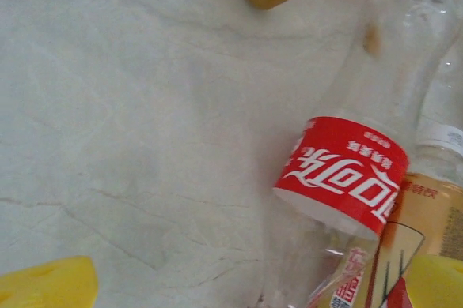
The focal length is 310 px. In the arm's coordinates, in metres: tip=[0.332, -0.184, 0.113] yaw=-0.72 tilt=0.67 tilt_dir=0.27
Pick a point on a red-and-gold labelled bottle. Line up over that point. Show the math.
Red-and-gold labelled bottle: at (431, 225)
Where the gripper would land: (186, 230)
Error right in the image ≈ 0.119 m
Error up in the image ≈ 0.003 m
Image right, in the arm's axes = (cos(yaw), sin(yaw)) = (cos(-0.72), sin(-0.72)) = (0.752, -0.659)
Image up, in the arm's axes = (-sin(yaw), cos(yaw)) = (0.659, 0.752)
Move = error right × image right + error up × image up = 0.119 × (0.752, -0.659) + 0.003 × (0.659, 0.752) = (0.091, -0.076) m
New position = tip + move = (0.332, -0.184) + (0.091, -0.076) = (0.423, -0.260) m
Distance to move = √(0.091² + (-0.076)²) = 0.119 m
Lined up to begin with (within 0.02 m)? 0.119 ≥ 0.02, so no
